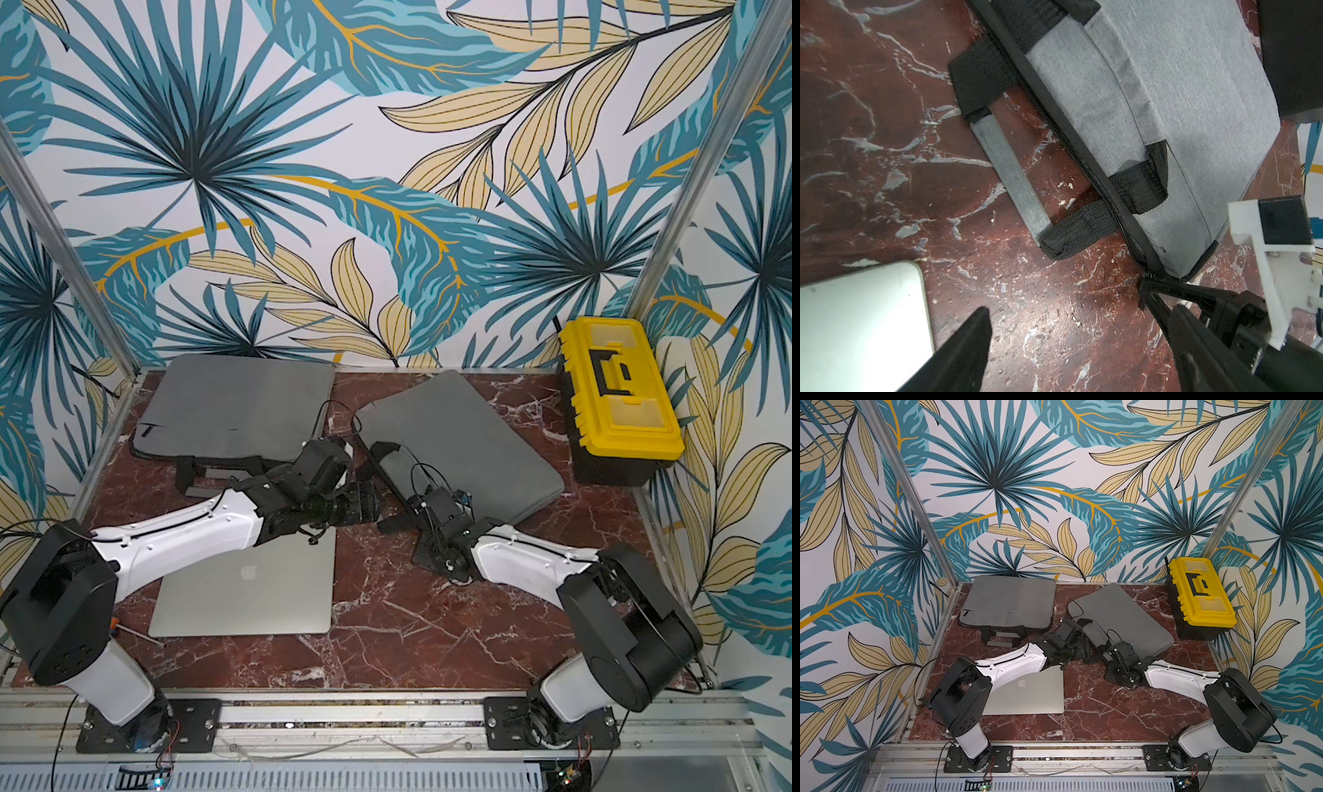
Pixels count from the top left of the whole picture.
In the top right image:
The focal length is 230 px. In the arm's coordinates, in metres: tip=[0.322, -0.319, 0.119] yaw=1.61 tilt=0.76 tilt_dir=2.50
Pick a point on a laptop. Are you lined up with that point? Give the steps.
Laptop: at (828, 328)
Going straight down, the gripper lands at: (1013, 262)
Offset right in the image ≈ -0.100 m
Offset up in the image ≈ -0.019 m
Image right, in the arm's axes = (cos(yaw), sin(yaw)) = (cos(1.61), sin(1.61)) = (-0.039, 0.999)
Image up, in the arm's axes = (-sin(yaw), cos(yaw)) = (-0.999, -0.039)
Move = offset right * image right + offset up * image up = -0.100 * (-0.039, 0.999) + (-0.019) * (-0.999, -0.039) = (0.023, -0.099) m
Goal = tip + move = (0.322, -0.319) + (0.023, -0.099) = (0.345, -0.418) m
Distance to move = sqrt(0.023^2 + (-0.099)^2) = 0.102 m
Lined up (within 0.02 m)? 0.102 >= 0.02, so no
